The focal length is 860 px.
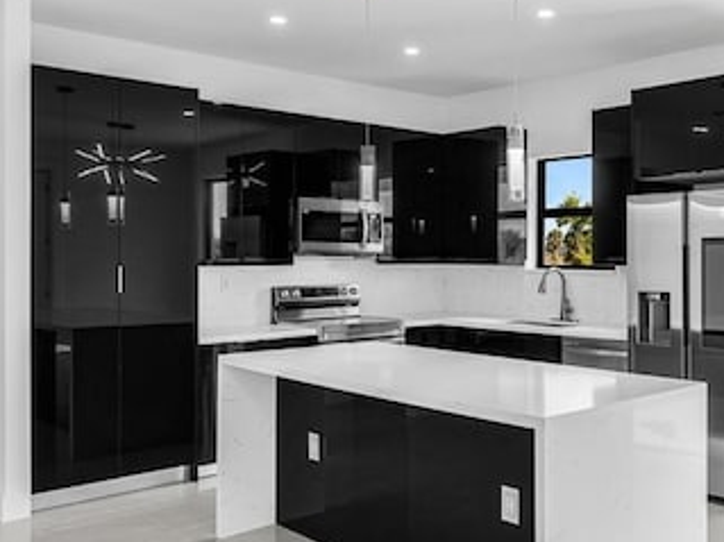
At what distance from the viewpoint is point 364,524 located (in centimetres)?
385

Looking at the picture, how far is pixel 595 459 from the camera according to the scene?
2.73 meters

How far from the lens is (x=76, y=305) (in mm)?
4984

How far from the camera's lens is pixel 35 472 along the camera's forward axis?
192 inches

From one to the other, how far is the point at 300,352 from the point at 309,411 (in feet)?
1.03

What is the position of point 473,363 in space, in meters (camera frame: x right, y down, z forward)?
(0.51, 0.42, 3.84)

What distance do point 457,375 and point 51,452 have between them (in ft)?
8.36

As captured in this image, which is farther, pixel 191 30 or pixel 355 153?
pixel 355 153

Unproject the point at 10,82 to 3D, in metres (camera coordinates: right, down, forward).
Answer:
(-1.79, -0.98, 4.83)

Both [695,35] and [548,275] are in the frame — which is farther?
[548,275]

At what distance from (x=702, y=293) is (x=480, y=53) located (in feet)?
7.33

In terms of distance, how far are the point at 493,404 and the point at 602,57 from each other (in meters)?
3.69

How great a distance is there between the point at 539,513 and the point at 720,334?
2462 millimetres

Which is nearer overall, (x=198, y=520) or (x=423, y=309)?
(x=198, y=520)

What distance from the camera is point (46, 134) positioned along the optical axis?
4.91 m

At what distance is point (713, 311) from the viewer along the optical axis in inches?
180

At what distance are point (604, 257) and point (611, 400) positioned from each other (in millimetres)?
2967

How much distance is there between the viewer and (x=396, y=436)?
144 inches

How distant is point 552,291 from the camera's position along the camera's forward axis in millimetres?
6478

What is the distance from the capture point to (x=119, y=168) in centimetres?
511

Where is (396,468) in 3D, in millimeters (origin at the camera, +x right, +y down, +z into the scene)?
(153, 836, 3658)

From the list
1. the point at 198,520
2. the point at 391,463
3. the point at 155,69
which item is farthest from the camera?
the point at 155,69

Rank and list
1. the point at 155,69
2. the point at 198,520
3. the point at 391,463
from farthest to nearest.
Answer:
the point at 155,69, the point at 198,520, the point at 391,463
